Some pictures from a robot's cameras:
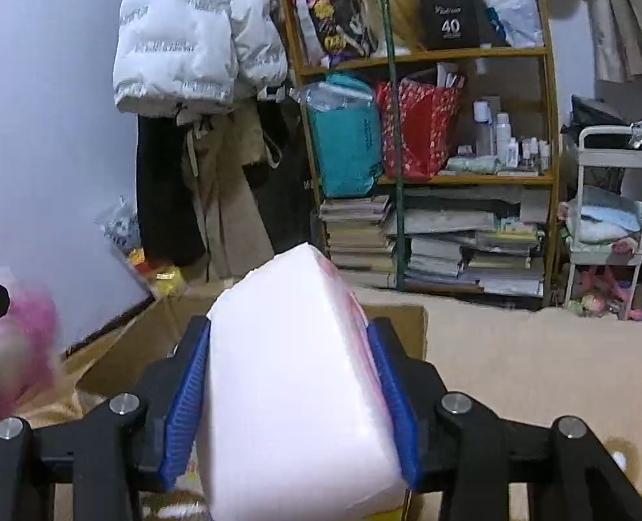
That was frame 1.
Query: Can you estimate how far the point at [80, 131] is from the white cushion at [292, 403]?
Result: 128.1 cm.
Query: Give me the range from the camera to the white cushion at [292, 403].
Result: 8.8 cm.
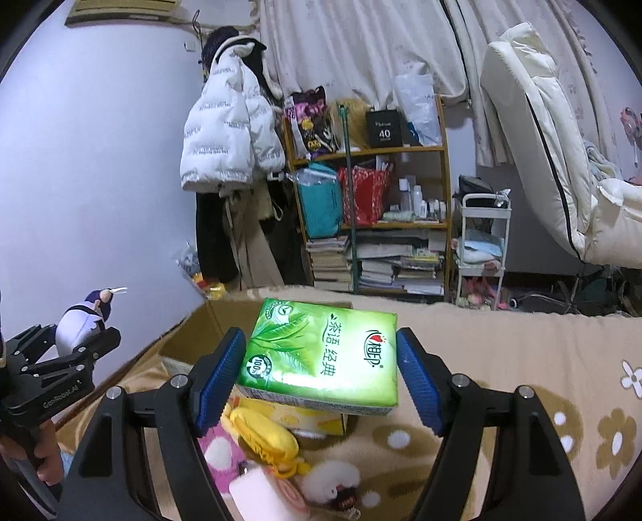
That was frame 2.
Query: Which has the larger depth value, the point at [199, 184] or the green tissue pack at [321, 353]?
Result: The point at [199, 184].
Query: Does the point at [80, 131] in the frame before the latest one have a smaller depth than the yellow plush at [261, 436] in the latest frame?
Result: No.
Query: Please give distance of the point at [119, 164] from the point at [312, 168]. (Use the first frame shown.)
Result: 64.1 cm.
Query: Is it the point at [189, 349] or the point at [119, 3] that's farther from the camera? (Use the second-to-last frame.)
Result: The point at [119, 3].
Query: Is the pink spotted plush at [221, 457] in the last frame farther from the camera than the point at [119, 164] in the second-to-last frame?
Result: No.
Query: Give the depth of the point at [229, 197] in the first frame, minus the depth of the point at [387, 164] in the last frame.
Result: 18.0 cm.
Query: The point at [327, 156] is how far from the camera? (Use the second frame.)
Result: 100.5 cm.
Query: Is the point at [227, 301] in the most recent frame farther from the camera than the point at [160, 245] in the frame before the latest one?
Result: No.
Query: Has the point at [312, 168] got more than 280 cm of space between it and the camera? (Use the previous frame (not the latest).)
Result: No.
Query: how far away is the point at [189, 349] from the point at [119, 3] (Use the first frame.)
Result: 146.2 cm.
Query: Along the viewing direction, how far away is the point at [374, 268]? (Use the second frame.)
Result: 114.6 cm.
